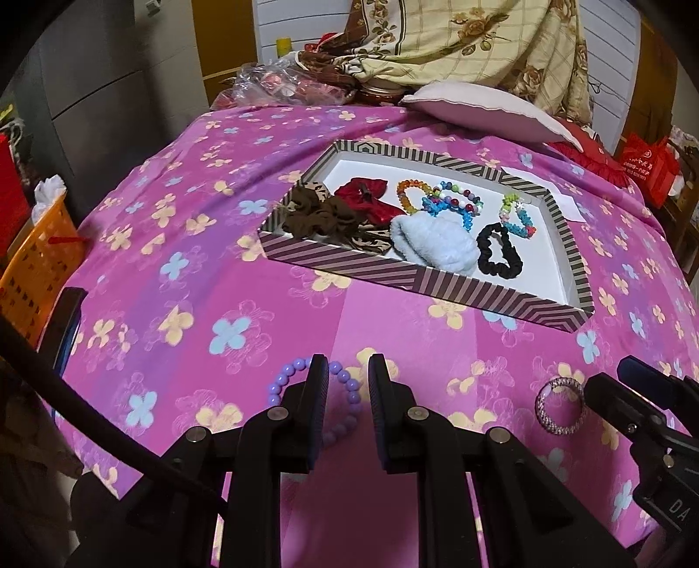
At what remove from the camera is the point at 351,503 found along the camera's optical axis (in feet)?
0.447

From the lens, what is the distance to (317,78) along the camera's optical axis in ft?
2.187

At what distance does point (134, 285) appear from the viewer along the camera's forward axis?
0.803 ft

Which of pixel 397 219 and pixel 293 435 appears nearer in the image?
pixel 293 435

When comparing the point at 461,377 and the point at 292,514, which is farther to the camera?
the point at 461,377

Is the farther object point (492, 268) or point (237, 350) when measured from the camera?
point (492, 268)

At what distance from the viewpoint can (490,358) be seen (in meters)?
0.195

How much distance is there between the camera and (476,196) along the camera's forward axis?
31.6 cm

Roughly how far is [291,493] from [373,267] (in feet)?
0.607

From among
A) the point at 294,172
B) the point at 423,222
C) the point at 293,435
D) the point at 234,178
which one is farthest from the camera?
the point at 294,172

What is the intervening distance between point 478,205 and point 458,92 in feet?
1.039

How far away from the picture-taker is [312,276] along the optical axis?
24.8 cm

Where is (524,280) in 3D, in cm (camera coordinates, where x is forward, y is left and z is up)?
(24.1, -18.4, 1.4)

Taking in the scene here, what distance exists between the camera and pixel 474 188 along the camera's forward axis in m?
0.337

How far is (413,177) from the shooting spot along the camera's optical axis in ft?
1.147

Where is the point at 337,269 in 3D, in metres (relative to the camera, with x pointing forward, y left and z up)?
(0.239, 0.011, 0.021)

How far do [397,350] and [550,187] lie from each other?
0.448 m

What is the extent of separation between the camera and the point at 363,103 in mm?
737

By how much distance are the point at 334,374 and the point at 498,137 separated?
1.877 feet

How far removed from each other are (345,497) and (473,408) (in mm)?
111

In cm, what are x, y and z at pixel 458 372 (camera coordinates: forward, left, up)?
(19.0, -8.4, -6.1)

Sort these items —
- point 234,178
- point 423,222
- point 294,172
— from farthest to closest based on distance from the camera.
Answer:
1. point 294,172
2. point 234,178
3. point 423,222

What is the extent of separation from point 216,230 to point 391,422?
0.303m
